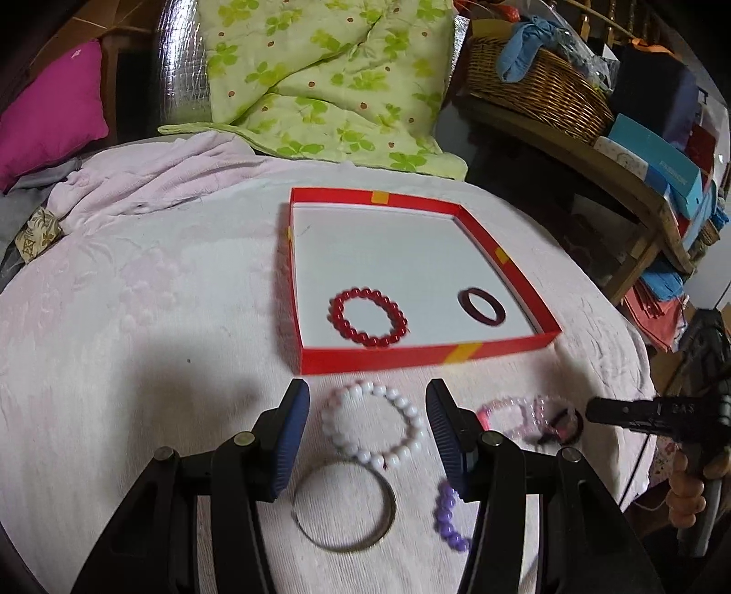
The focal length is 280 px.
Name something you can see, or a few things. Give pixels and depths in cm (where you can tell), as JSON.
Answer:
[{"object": "white bead bracelet", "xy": [372, 423]}, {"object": "magenta cushion", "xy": [50, 110]}, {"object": "dark hair tie", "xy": [566, 423]}, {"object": "red shallow box", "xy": [425, 357], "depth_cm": 20.7}, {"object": "wicker basket", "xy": [539, 87]}, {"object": "green clover-print quilt", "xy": [329, 78], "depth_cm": 58.8}]

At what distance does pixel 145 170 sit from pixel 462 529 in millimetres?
621

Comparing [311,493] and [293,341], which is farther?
[293,341]

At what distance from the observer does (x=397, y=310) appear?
0.798ft

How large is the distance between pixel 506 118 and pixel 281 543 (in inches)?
37.34

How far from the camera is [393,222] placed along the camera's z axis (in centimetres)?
36.8

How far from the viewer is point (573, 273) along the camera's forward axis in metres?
0.443

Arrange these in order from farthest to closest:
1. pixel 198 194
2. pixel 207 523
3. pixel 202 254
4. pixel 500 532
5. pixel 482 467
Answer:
pixel 198 194
pixel 202 254
pixel 207 523
pixel 482 467
pixel 500 532

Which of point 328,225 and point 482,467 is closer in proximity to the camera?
point 482,467

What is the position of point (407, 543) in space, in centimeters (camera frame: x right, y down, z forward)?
(2.6, 14.1, 12.8)

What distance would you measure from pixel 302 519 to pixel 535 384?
9.09 inches

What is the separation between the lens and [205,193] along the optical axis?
1.295 feet

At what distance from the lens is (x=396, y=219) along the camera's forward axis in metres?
0.377

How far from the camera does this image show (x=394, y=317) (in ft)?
0.787

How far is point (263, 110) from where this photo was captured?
1.977 feet

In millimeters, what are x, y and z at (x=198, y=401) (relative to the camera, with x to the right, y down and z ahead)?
(-117, 62, 165)

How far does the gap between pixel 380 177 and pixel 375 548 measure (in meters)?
0.585

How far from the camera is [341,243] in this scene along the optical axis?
31.0 cm
